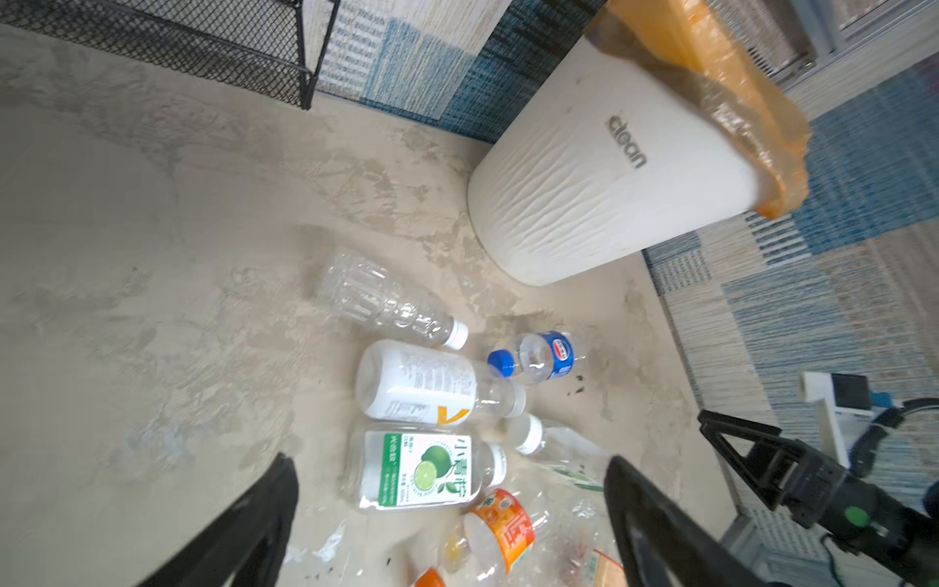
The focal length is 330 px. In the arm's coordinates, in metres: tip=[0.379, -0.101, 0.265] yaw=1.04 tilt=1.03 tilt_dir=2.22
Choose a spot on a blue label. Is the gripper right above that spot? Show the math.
Blue label: pixel (562, 351)
Where the gripper would land: (303, 462)
Gap right in the image ≈ 0.275 m
Gap up in the image ≈ 0.114 m
Image right, in the arm's axes = (cos(yaw), sin(yaw)) = (cos(1.04), sin(1.04)) = (0.506, 0.862)
Image up, in the arm's axes = (-sin(yaw), cos(yaw)) = (-0.862, 0.506)
Move = gap right × image right + gap up × image up = 0.275 × (0.506, 0.862) + 0.114 × (-0.862, 0.506) = (0.041, 0.295) m
Target = tip + move = (0.379, -0.101) + (0.041, 0.295) = (0.420, 0.194) m
Distance to move = √(0.041² + 0.295²) = 0.298 m
Lined up (within 0.02 m)? 0.298 ≥ 0.02, so no
